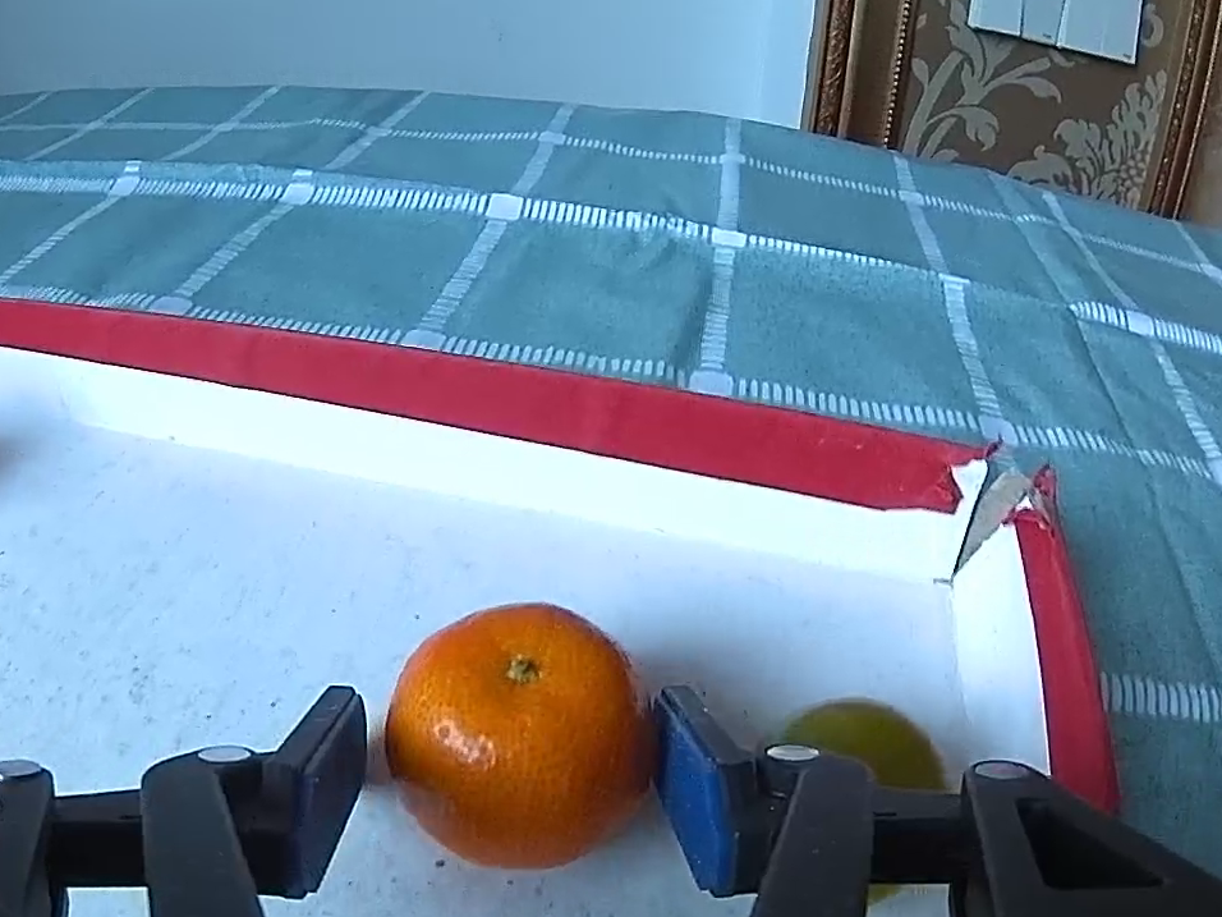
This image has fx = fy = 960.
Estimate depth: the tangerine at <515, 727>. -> 5.3 in
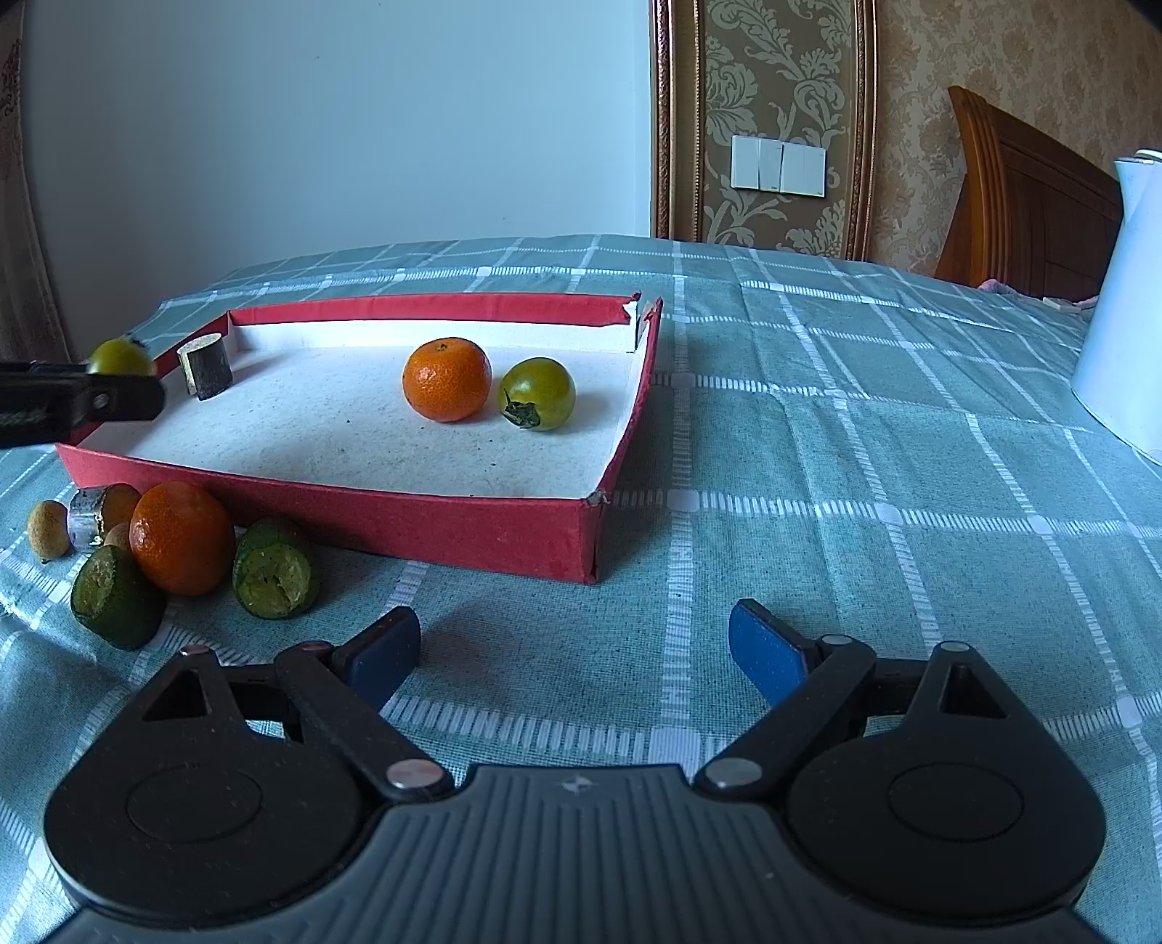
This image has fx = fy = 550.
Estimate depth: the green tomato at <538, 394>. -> 9.0 in
